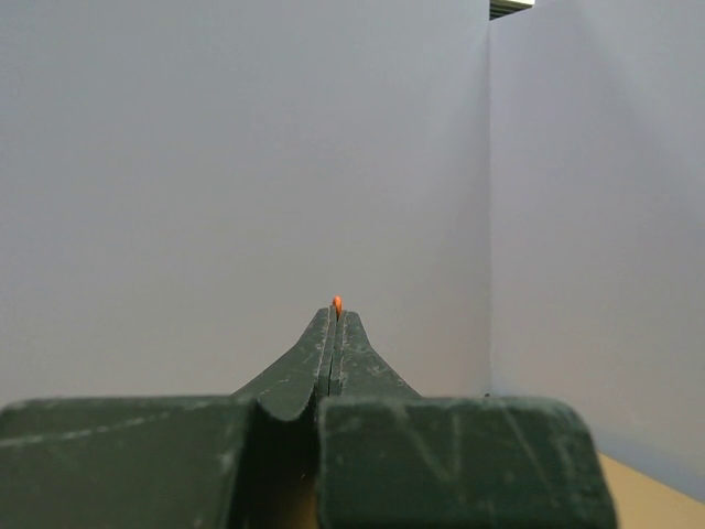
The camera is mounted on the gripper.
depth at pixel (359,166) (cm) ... 77.6
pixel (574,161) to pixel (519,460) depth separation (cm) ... 83.9
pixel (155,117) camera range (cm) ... 55.8
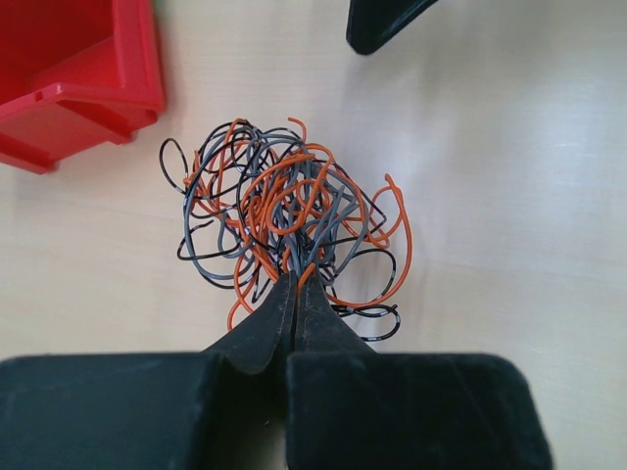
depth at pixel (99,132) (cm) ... 30.1
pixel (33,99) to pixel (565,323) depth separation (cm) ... 4.5
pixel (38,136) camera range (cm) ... 30.0
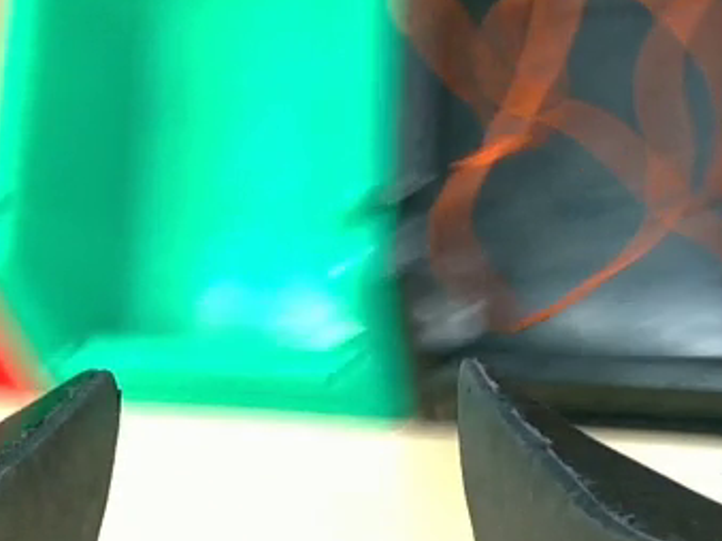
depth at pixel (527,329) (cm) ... 27.2
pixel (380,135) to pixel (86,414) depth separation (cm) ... 9.0
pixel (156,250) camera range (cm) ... 30.6
